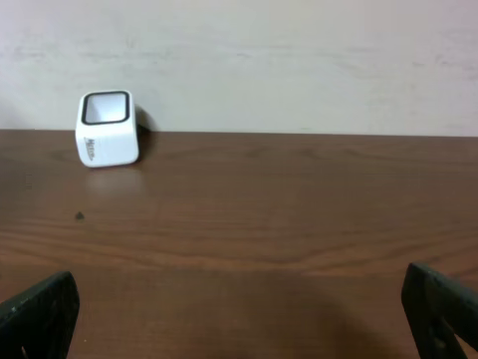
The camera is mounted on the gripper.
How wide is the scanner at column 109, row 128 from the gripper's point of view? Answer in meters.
approximately 0.091 meters
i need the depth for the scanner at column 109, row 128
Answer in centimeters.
approximately 46.9 centimeters
